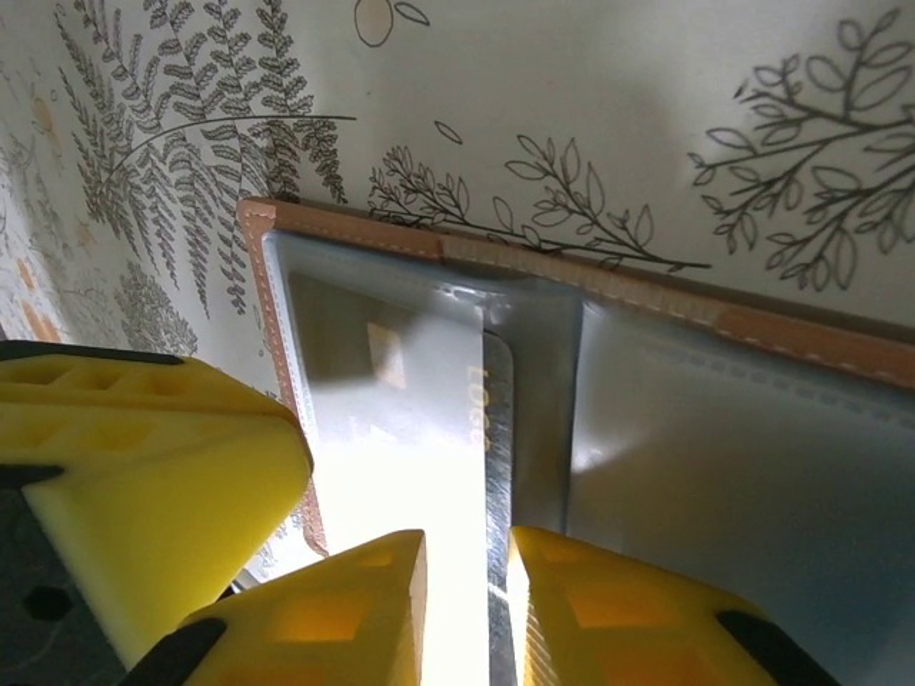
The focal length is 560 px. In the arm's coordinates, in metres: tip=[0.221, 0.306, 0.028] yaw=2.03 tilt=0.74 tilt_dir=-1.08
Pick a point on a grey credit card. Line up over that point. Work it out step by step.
Grey credit card: pixel (415, 429)
Spot straight below the gripper: (511, 516)
Error right in the picture ≈ -0.025 m
Error up in the picture ≈ 0.009 m
Picture right, in the arm's axes = (cos(yaw), sin(yaw)) = (cos(2.03), sin(2.03)) = (-0.443, 0.896)
Picture up, in the arm's axes = (-sin(yaw), cos(yaw)) = (-0.896, -0.443)
Move = error right · picture right + error up · picture up = -0.025 · (-0.443, 0.896) + 0.009 · (-0.896, -0.443) = (0.003, -0.026) m
Target = tip + move = (0.221, 0.306) + (0.003, -0.026) = (0.224, 0.280) m
Distance to move = √(0.003² + (-0.026)²) = 0.026 m
Lined up to begin with (within 0.02 m)? 0.026 ≥ 0.02, so no
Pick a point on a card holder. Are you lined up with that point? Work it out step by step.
Card holder: pixel (644, 279)
Spot straight below the gripper: (511, 516)
Error right in the picture ≈ 0.017 m
Error up in the picture ≈ 0.047 m
Picture right, in the arm's axes = (cos(yaw), sin(yaw)) = (cos(2.03), sin(2.03)) = (-0.443, 0.896)
Picture up, in the arm's axes = (-sin(yaw), cos(yaw)) = (-0.896, -0.443)
Move = error right · picture right + error up · picture up = 0.017 · (-0.443, 0.896) + 0.047 · (-0.896, -0.443) = (-0.050, -0.006) m
Target = tip + move = (0.221, 0.306) + (-0.050, -0.006) = (0.171, 0.300) m
Distance to move = √((-0.050)² + (-0.006)²) = 0.050 m
Lined up (within 0.02 m)? 0.050 ≥ 0.02, so no
